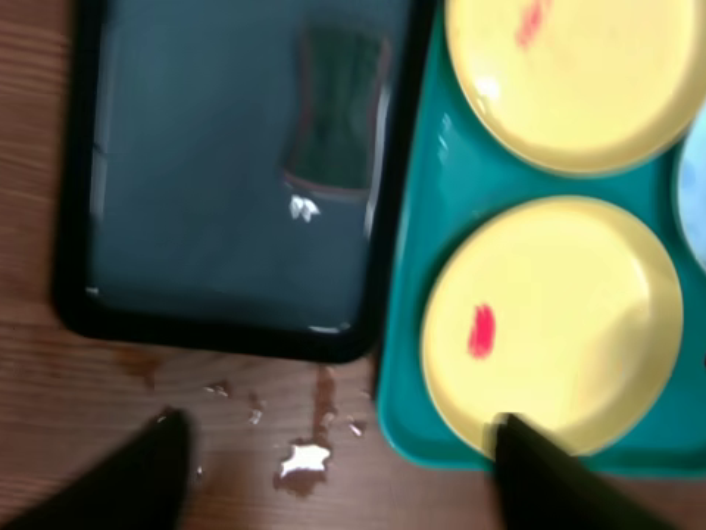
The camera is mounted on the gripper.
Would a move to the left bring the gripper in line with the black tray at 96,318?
Yes
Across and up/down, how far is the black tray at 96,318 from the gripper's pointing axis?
Move the gripper 14.9cm to the left and 8.2cm down.
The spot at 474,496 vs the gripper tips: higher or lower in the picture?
The spot at 474,496 is lower in the picture.
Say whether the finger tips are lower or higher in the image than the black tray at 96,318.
In the image, the finger tips appear lower than the black tray at 96,318.
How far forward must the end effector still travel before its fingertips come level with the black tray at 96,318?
17.1cm or so.
